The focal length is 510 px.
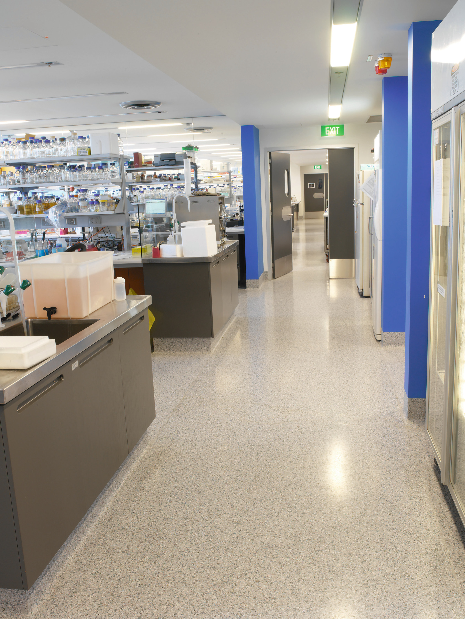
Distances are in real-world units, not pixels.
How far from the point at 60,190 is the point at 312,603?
32.8 feet

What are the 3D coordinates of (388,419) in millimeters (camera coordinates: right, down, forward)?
(1099, 776, 3575)

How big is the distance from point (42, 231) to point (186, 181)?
2516 millimetres

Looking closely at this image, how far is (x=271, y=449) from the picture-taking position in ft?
10.7

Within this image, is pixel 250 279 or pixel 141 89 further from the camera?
pixel 250 279

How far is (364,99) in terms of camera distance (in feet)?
19.8

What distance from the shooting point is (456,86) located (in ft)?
6.95

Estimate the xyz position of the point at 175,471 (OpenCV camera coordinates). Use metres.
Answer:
(-0.34, 0.96, 3.05)

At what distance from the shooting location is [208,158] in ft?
64.1

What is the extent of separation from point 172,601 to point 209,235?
3915 mm

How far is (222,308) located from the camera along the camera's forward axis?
5759mm

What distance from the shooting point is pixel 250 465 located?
307cm

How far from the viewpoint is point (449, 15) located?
7.28ft

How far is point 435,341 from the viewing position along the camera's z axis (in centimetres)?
281

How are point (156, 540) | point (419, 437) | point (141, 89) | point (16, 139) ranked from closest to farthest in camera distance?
point (156, 540), point (419, 437), point (141, 89), point (16, 139)

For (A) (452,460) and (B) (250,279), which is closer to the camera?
(A) (452,460)

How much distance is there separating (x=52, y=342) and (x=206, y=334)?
3.16 metres

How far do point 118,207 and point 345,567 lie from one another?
20.7ft

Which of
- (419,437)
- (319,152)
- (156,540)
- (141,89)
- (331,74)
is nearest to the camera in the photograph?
(156,540)

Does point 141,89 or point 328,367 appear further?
point 141,89

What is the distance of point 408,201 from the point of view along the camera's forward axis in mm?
3485

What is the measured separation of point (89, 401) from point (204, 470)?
36.7 inches

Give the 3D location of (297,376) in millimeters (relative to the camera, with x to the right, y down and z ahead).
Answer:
(572, 591, 4487)
